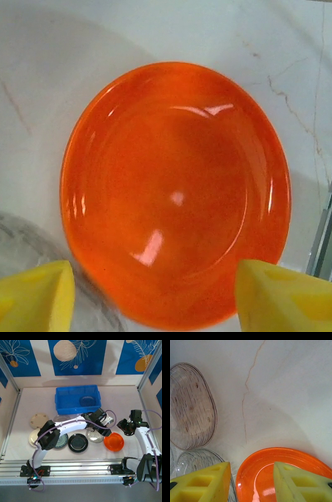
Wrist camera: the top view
The orange plate near [175, 194], left of the hand or right of it?
a: left
b: right
b: right
How much further along its pointing direction must the tool tip go to reach the level of the orange plate near [175, 194]?
a: 6.8 in
b: 3.9 in
b: 3.9 in
